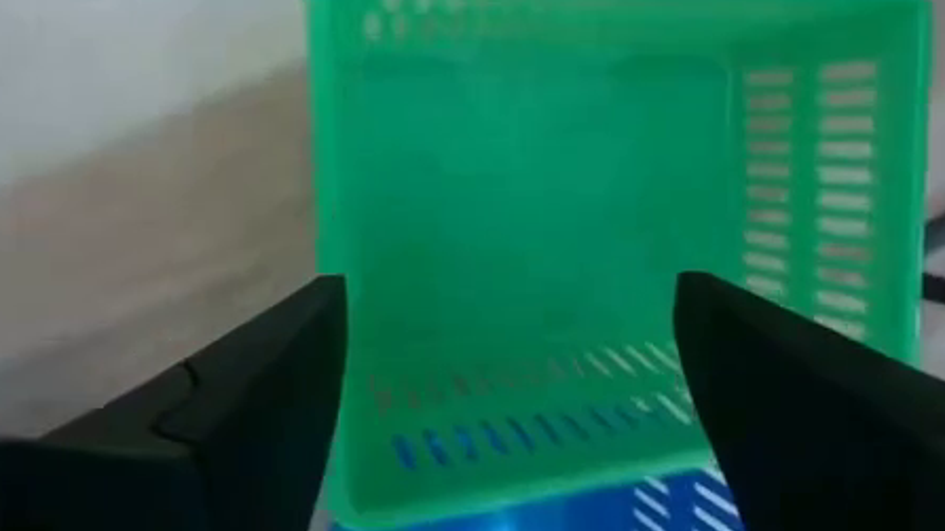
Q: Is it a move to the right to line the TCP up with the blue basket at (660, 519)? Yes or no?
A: yes
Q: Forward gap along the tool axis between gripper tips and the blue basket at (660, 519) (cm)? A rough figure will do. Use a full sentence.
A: The along-axis distance from the fingertips to the blue basket at (660, 519) works out to 8 cm.
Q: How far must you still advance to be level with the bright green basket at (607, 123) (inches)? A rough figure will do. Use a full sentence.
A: Along where the gripper points, the separation between its tips and the bright green basket at (607, 123) is 4 in.
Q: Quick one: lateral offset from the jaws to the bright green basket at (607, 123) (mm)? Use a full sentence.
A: The lateral move that lines the hand up with the bright green basket at (607, 123) is 38 mm right.
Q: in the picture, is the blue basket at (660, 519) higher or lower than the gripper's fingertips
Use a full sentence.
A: The blue basket at (660, 519) is lower in the picture.
